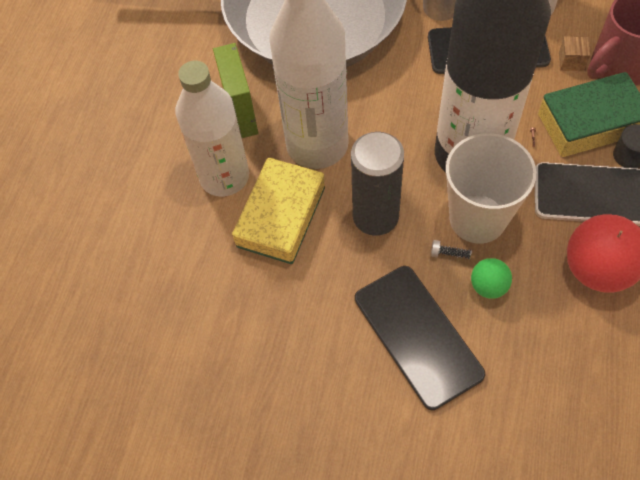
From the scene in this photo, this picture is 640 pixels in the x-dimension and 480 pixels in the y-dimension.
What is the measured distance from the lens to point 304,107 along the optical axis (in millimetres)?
812

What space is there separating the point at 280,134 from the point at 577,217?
362 mm

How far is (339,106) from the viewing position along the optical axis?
83.3 cm

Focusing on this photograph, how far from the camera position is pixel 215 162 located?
0.84 metres

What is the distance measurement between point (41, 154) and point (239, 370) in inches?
15.02

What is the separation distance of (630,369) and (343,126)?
0.40 meters

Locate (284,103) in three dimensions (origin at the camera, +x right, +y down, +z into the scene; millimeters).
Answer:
(-38, -147, 827)

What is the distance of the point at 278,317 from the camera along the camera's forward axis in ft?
2.73

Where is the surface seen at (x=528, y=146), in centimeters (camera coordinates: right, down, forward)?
(24.8, -11.1, 91.6)

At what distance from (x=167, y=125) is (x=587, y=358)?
1.839ft

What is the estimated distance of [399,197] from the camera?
0.82 m

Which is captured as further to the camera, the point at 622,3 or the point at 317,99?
the point at 622,3

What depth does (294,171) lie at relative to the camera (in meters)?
0.88

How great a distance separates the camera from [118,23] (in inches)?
41.00

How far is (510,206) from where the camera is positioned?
765 mm

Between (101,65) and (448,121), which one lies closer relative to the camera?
(448,121)
